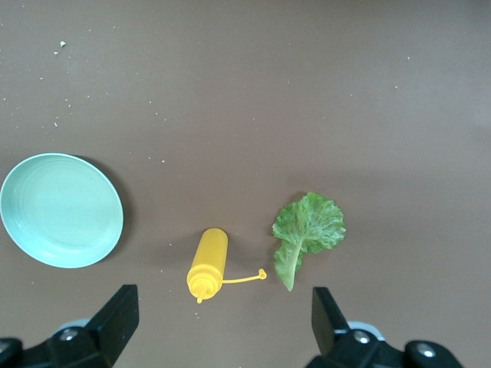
Prompt: Judged from the camera's view, is the sentence 'the green lettuce leaf is not on the gripper's right' true or false?
Response: false

Prompt: To make space for a caption beside the yellow squeeze bottle at column 205, row 275, away from the green lettuce leaf, should the image be padded on the right or left edge?
Response: left

